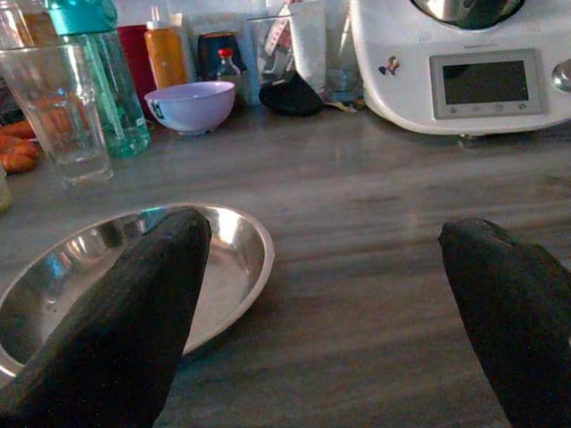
depth offset the spot at pixel (360,144) relative to the spot at pixel (273,405) - 0.302 meters.
shallower of the spot at pixel (133,169) and the spot at pixel (135,371) - The spot at pixel (135,371).
camera range to the spot at pixel (324,133) - 0.518 meters.
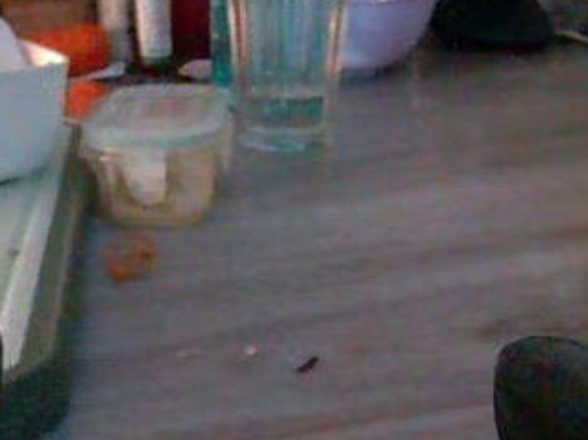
shallower of the spot at pixel (161,2) and the spot at pixel (269,384) - The spot at pixel (269,384).
camera range to the spot at pixel (397,291) - 0.296 meters.
